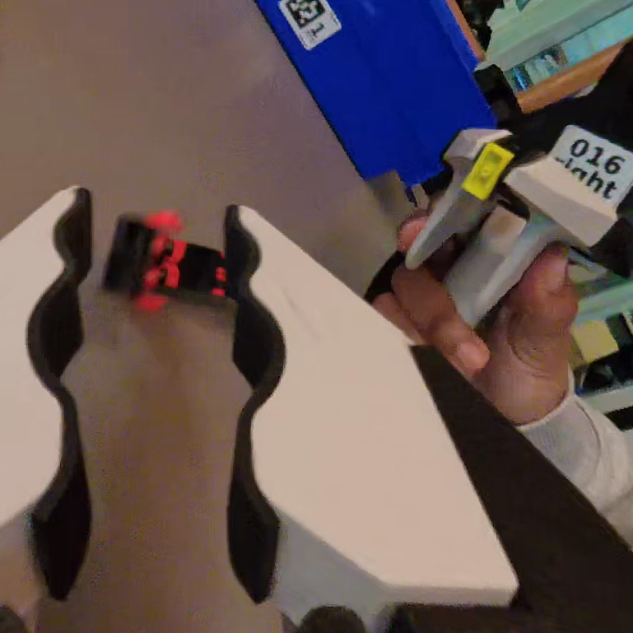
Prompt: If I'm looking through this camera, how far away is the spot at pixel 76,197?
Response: It's roughly 12.2 cm from the lens.

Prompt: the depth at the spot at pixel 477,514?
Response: 7.7 cm from the camera.

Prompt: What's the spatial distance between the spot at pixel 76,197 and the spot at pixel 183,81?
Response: I'd say 21.5 cm.

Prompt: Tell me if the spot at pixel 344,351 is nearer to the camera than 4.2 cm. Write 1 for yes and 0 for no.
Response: 0

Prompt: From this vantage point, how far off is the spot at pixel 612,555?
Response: Looks like 7.7 cm.

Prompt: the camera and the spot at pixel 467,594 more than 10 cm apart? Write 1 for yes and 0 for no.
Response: 0

